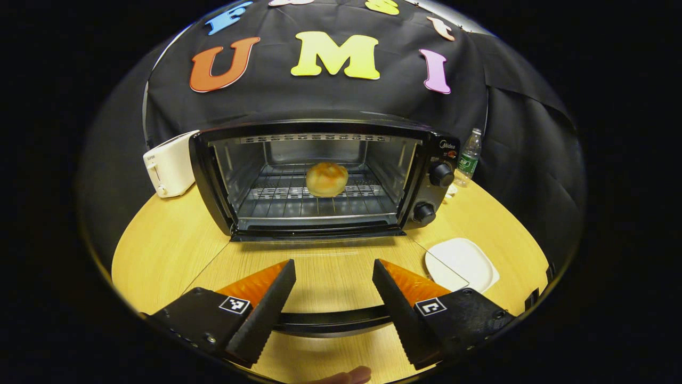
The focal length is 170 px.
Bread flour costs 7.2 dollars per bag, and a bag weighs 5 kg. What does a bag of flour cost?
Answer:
7.2 dollars
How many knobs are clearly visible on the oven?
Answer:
Two knobs are clearly visible on the oven.
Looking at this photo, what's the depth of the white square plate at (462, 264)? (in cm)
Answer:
The depth at the white square plate at (462, 264) is 20.0 centimeters.
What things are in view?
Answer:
Toaster oven, bread-like item, plate, bottle, white appliance, colorful letters, gripper, table
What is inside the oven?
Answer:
A round, golden-brown bread-like item is inside the oven.
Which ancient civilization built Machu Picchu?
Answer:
Machu Picchu was built by the Inca civilization.
